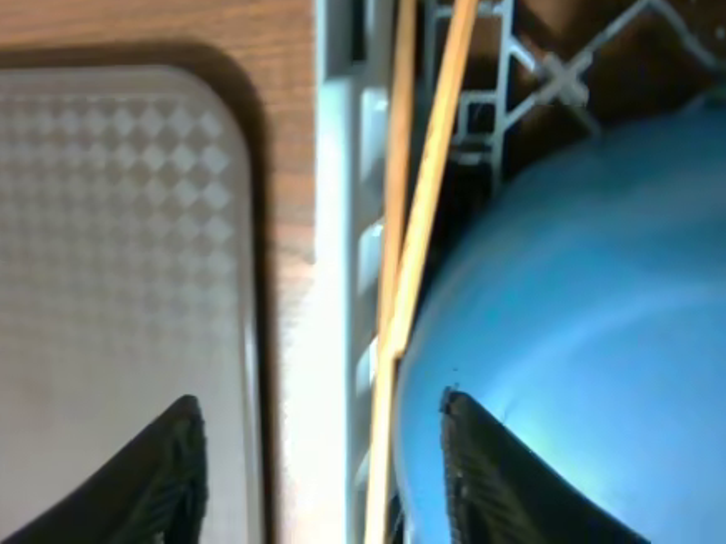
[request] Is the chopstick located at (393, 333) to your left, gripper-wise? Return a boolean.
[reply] False
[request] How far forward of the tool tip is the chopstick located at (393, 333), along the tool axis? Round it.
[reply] 3 in.
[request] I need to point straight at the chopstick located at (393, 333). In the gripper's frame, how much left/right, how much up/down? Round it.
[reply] Right: 1 in; down: 1 in.
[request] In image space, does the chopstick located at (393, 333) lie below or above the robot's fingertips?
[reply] Above.
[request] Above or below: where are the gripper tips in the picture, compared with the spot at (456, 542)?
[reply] Above.
